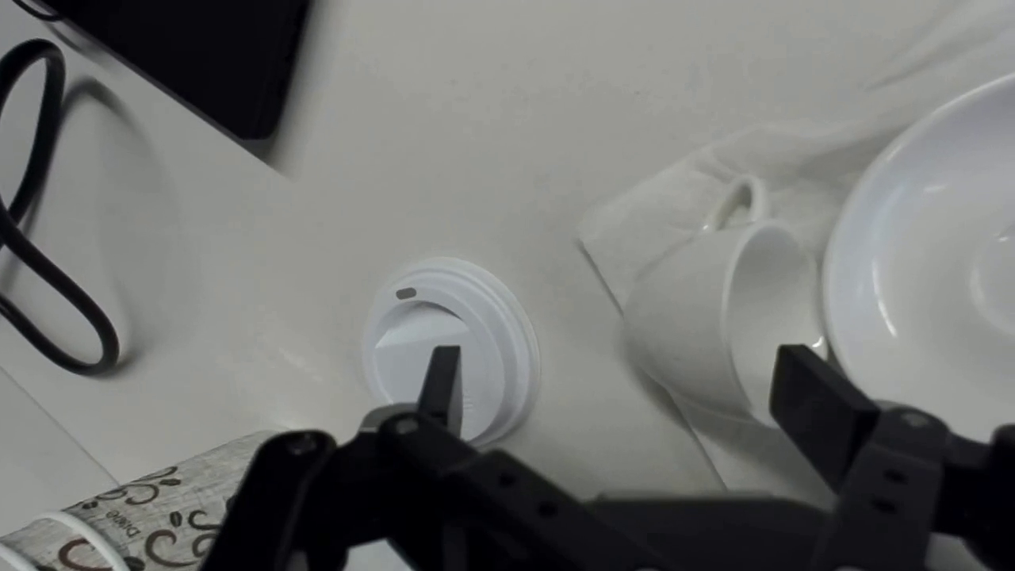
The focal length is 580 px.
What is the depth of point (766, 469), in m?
0.226
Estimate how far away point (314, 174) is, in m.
0.292
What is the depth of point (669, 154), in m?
0.214
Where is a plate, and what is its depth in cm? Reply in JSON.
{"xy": [921, 244], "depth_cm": 18.0}
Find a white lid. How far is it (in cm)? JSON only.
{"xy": [446, 304], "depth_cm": 25.2}
